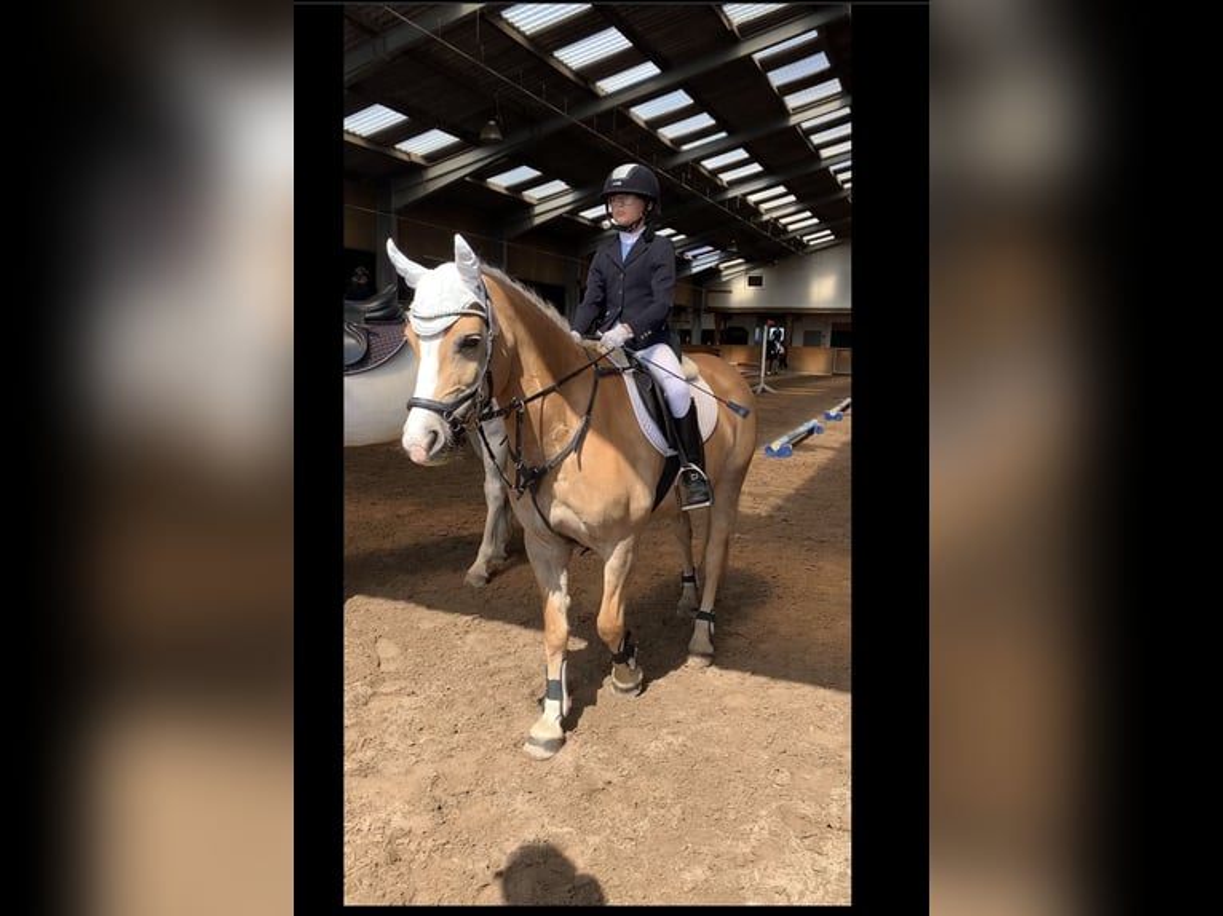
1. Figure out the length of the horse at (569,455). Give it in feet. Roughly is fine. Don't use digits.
six feet
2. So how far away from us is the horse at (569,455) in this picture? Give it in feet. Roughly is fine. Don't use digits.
eight feet
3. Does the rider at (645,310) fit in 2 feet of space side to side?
yes
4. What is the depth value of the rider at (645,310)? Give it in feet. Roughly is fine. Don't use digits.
ten feet
